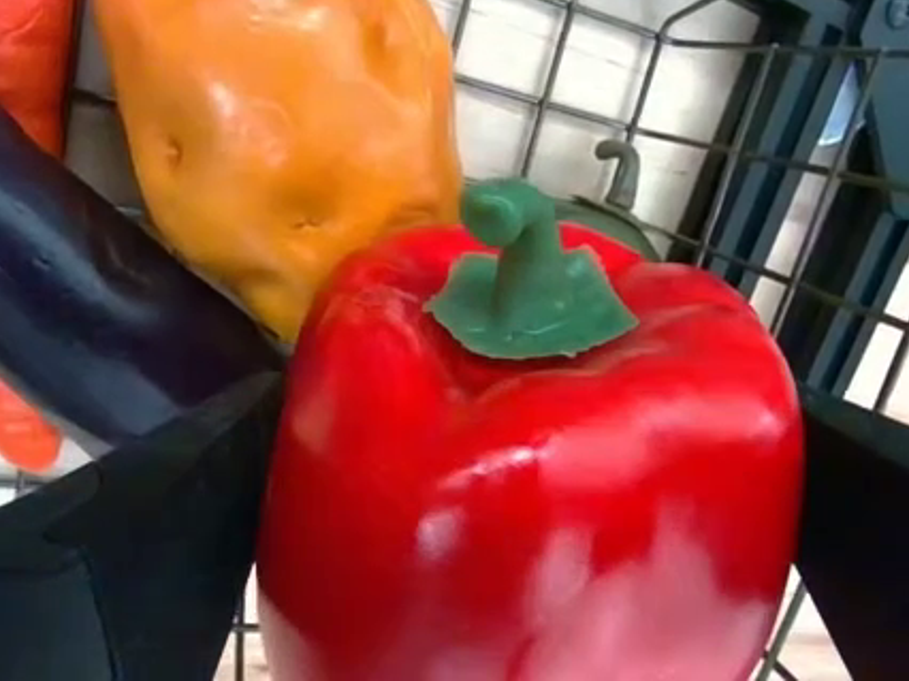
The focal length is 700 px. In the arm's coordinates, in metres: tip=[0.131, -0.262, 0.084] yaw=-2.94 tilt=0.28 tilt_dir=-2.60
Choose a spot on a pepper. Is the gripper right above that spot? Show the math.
Pepper: pixel (534, 498)
Going straight down, the gripper lands at: (534, 412)
Error right in the image ≈ -0.014 m
Error up in the image ≈ 0.008 m, ignoring height (the point only appears below the landing spot because of the viewpoint)
Image right, in the arm's axes = (cos(yaw), sin(yaw)) = (cos(-2.94), sin(-2.94)) = (-0.980, -0.200)
Image up, in the arm's axes = (-sin(yaw), cos(yaw)) = (0.200, -0.980)
Move = error right · image right + error up · image up = -0.014 · (-0.980, -0.200) + 0.008 · (0.200, -0.980) = (0.015, -0.005) m
Goal = tip + move = (0.131, -0.262) + (0.015, -0.005) = (0.146, -0.267) m
Distance to move = √(0.015² + (-0.005)²) = 0.016 m
Lined up (within 0.02 m)? 0.016 < 0.02, so yes
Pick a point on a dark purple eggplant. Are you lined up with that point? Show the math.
Dark purple eggplant: pixel (65, 295)
Going straight down, the gripper lands at: (534, 412)
Error right in the image ≈ -0.074 m
Error up in the image ≈ 0.014 m
Image right, in the arm's axes = (cos(yaw), sin(yaw)) = (cos(-2.94), sin(-2.94)) = (-0.980, -0.200)
Image up, in the arm's axes = (-sin(yaw), cos(yaw)) = (0.200, -0.980)
Move = error right · image right + error up · image up = -0.074 · (-0.980, -0.200) + 0.014 · (0.200, -0.980) = (0.075, 0.001) m
Goal = tip + move = (0.131, -0.262) + (0.075, 0.001) = (0.206, -0.261) m
Distance to move = √(0.075² + 0.001²) = 0.075 m
Lined up (within 0.02 m)? 0.075 ≥ 0.02, so no
